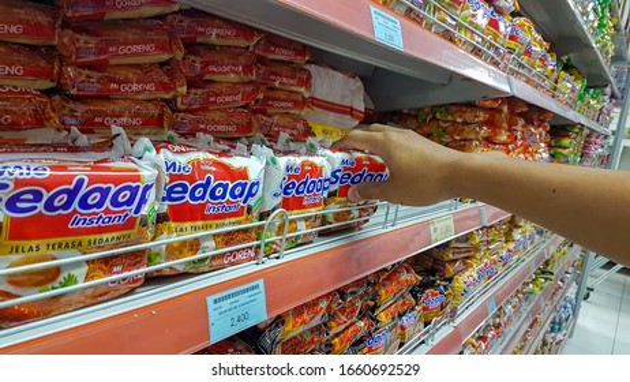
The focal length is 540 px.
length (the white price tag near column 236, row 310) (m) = 0.058
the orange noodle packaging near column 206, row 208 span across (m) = 0.114
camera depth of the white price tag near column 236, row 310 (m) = 0.487
